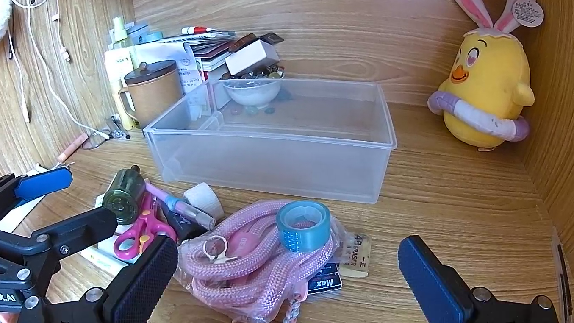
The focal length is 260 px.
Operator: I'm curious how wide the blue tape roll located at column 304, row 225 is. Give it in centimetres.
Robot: It's about 3.6 centimetres across.
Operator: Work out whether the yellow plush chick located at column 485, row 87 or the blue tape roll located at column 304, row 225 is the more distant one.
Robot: It's the yellow plush chick.
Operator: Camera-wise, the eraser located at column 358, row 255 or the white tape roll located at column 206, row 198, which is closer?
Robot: That's the eraser.
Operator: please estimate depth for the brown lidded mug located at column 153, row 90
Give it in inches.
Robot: Depth: 13.4 inches.
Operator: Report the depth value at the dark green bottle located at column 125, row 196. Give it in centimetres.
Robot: Maybe 21.6 centimetres.
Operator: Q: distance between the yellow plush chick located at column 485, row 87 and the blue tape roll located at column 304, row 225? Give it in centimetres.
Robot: Looks like 28.1 centimetres.
